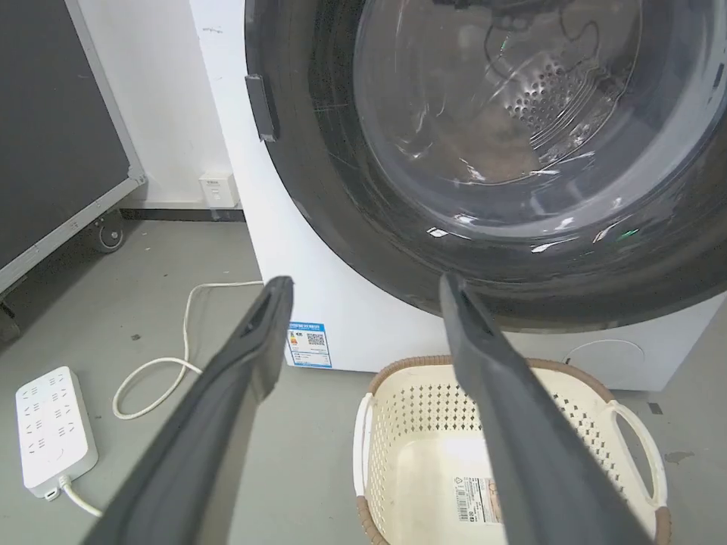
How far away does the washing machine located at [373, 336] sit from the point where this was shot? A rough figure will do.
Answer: Approx. 23 inches.
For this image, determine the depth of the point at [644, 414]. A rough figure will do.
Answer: Approx. 23 inches.
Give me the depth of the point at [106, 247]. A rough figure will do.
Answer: Approx. 43 inches.
